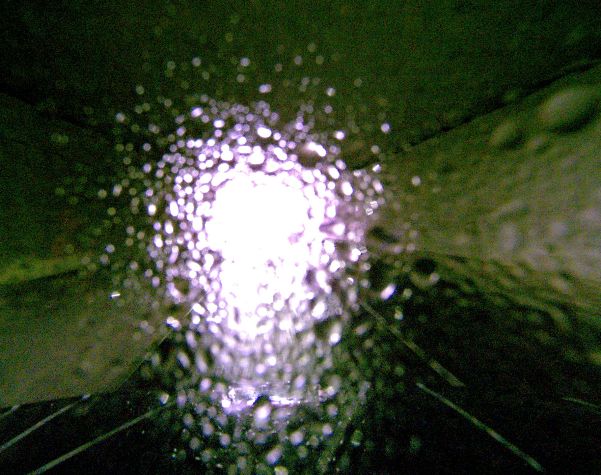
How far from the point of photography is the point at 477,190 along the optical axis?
11538 millimetres

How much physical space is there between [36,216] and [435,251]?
590 inches

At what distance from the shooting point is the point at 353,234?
27.4 m

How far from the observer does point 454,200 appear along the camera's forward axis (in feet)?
42.2

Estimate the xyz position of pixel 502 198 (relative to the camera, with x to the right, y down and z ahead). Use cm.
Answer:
(635, -125, 1044)

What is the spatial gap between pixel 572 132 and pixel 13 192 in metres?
14.0

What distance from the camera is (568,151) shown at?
8322 millimetres

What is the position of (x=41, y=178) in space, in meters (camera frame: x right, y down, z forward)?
(-7.38, -1.66, 7.65)

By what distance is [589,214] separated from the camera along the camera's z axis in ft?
25.7

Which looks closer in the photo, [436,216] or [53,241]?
[53,241]

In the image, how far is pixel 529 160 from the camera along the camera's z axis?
9405 millimetres

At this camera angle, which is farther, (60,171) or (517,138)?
(517,138)

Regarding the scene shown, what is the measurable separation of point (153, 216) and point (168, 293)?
34.8 feet

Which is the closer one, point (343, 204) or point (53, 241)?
point (53, 241)

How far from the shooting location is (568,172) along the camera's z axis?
8.29 m

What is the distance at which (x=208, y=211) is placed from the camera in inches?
1229

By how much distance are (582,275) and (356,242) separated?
17.3 m

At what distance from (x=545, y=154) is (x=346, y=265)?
23.2ft

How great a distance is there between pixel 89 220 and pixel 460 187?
14.1 meters

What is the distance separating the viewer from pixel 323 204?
41.5m

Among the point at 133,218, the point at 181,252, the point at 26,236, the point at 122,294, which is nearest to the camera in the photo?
the point at 122,294

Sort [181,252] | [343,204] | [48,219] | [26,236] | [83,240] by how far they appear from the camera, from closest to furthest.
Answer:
[26,236], [48,219], [83,240], [181,252], [343,204]

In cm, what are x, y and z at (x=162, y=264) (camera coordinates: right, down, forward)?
(-593, 113, 1208)
